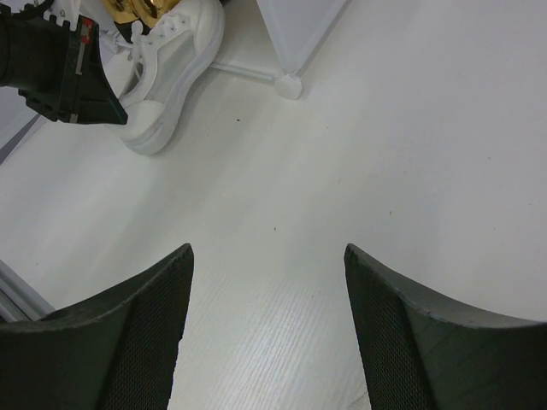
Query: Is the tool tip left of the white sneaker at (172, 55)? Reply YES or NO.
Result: NO
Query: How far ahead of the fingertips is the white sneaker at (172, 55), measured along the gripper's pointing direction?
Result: It's 32.7 centimeters.
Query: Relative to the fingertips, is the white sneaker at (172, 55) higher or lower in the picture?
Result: The white sneaker at (172, 55) is higher in the picture.
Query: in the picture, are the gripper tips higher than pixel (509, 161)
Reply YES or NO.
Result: NO.
